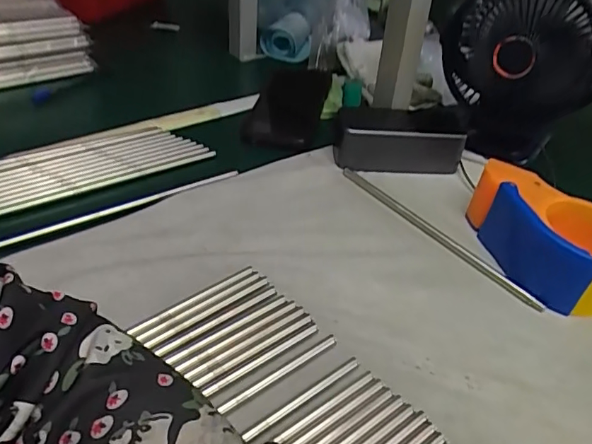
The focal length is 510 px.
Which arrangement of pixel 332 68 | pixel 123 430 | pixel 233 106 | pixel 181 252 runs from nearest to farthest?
1. pixel 123 430
2. pixel 181 252
3. pixel 233 106
4. pixel 332 68

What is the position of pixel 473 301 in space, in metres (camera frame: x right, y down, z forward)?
(0.142, 0.064, 0.406)

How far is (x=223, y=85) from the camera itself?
90.8 centimetres

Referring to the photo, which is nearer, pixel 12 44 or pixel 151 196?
pixel 151 196

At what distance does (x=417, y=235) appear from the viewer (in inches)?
18.29

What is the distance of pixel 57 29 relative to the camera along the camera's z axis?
2.312 feet

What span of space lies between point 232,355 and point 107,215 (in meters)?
0.186

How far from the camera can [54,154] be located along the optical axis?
1.699 ft

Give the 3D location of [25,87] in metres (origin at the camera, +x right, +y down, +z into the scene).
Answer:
(-0.351, -0.175, 0.664)

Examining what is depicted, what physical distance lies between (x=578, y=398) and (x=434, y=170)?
0.288 metres

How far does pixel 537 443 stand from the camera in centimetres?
30.9

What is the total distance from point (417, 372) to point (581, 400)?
0.359 ft

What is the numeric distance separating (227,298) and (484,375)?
7.44 inches

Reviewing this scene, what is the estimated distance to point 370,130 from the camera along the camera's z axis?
52.8 cm

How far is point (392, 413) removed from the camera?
0.313m

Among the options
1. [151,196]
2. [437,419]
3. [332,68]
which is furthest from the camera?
[332,68]

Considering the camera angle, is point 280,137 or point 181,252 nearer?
point 181,252

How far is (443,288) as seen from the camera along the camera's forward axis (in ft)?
1.361

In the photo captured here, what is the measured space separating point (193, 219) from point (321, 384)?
19.3 centimetres

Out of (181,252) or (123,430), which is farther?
(181,252)

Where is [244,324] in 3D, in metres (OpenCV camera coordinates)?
(-0.036, 0.073, 0.359)

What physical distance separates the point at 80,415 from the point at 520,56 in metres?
0.521

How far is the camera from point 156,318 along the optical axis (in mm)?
356
